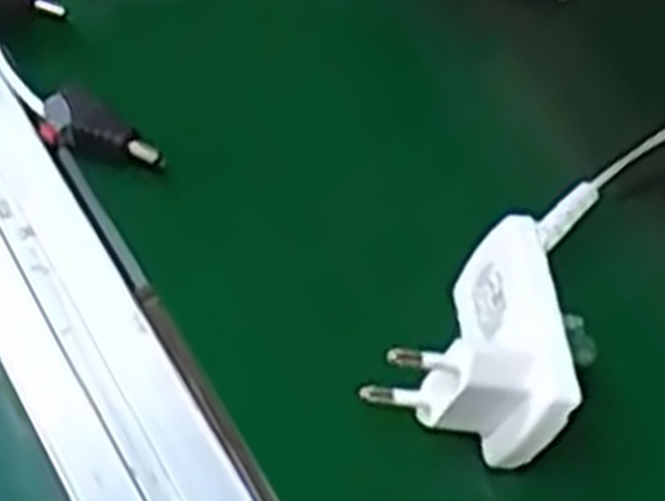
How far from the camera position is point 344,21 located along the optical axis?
490 millimetres

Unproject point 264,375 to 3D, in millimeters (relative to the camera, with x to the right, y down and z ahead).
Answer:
(-23, 43, 443)

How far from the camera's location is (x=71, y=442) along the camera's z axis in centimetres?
34.1

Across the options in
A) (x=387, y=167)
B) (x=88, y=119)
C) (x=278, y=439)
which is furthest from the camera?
(x=387, y=167)

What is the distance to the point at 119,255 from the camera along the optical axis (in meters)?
0.374

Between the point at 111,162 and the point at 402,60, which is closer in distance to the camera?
the point at 111,162

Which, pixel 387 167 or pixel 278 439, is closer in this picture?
pixel 278 439

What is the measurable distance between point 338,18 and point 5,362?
8.15 inches

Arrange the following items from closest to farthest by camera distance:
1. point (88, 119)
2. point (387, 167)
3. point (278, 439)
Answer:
point (88, 119), point (278, 439), point (387, 167)

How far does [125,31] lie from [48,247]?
113 millimetres

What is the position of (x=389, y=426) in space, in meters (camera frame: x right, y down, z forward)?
(0.020, 0.062, 0.456)

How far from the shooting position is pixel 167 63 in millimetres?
473

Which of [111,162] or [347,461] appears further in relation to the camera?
[347,461]

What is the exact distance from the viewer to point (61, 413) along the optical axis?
1.138ft

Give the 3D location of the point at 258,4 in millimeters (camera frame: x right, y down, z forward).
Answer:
(-29, -95, 491)

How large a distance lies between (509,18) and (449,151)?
0.062 m

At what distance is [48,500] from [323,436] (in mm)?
142

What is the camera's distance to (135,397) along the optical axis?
35.2cm

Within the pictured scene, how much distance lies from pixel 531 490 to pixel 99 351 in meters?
0.180

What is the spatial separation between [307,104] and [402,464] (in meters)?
0.145

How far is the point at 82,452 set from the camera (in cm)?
33.9

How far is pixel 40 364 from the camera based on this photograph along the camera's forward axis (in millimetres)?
354

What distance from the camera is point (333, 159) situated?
0.511 metres
